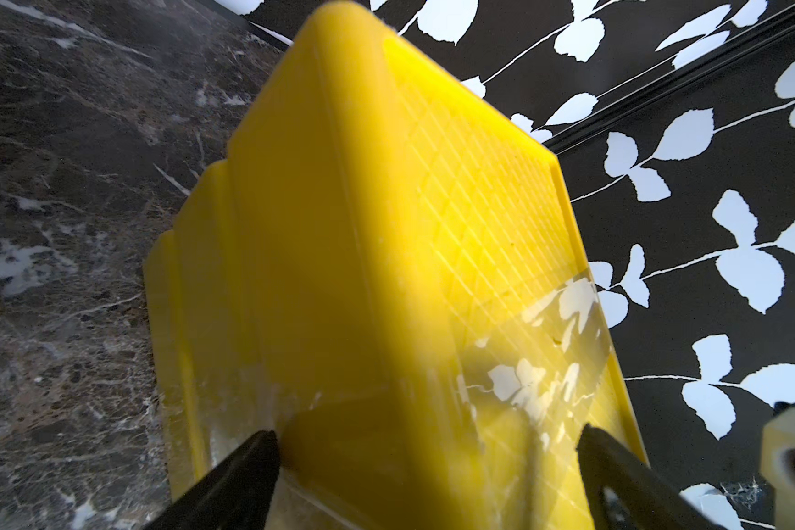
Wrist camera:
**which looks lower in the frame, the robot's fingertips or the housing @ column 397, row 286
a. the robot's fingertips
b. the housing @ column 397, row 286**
a

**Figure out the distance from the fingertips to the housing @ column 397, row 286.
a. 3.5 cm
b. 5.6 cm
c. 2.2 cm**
b

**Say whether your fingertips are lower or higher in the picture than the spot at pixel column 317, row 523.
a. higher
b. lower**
a

